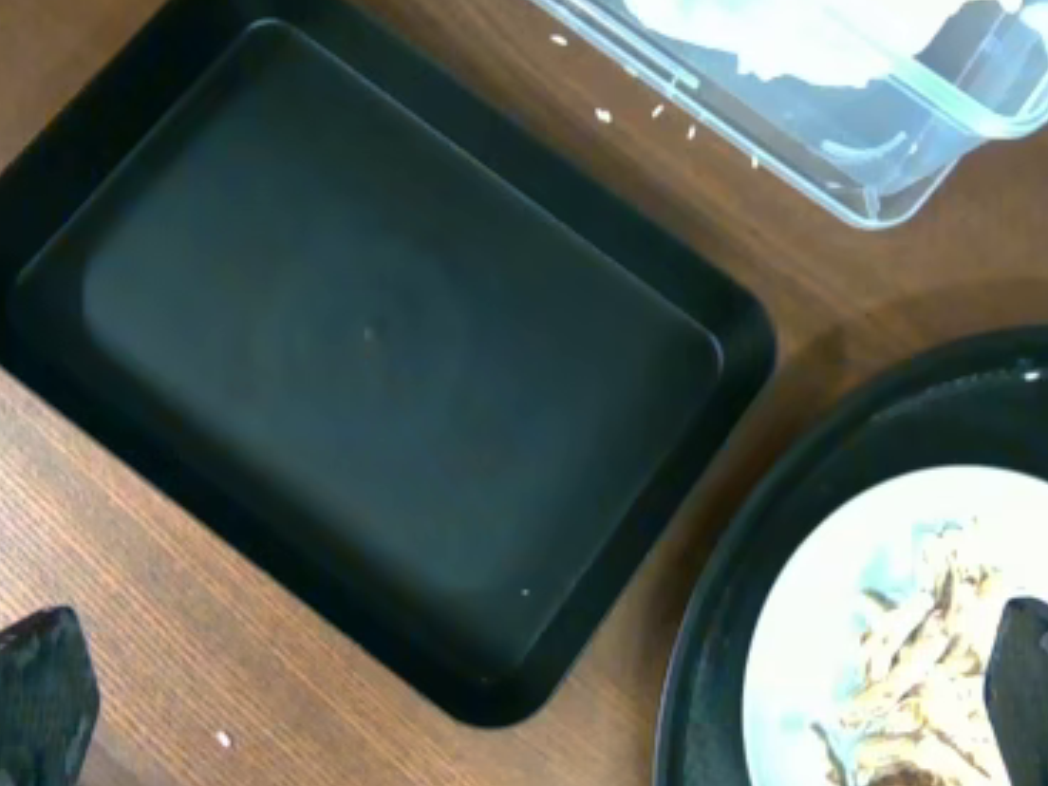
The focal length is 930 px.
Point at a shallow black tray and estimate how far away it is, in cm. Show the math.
Location: (417, 365)
Edge pixels: (71, 107), (651, 542)
Size in the image = sqrt((651 - 71)^2 + (542 - 107)^2) = 725 px
Real size ≈ 27.8 cm
Depth = focal length * real size / size in the image = 930 * 27.8 / 725 = 35.7 cm
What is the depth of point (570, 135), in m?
0.40
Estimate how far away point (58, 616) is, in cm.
9.1
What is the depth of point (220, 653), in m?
0.34
